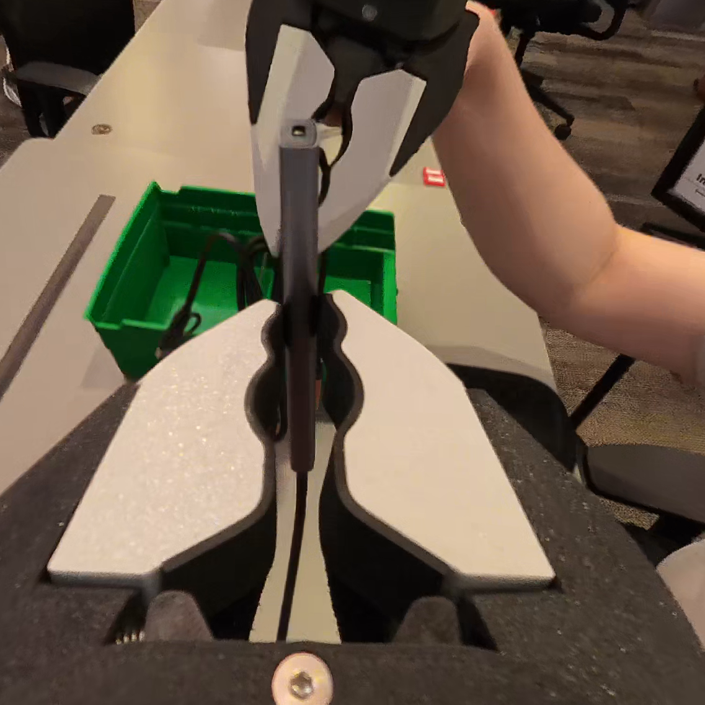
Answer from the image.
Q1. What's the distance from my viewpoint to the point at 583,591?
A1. 6.6cm or so.

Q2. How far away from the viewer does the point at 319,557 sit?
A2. 43.1cm or so.

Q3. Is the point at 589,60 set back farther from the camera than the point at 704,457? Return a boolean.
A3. True

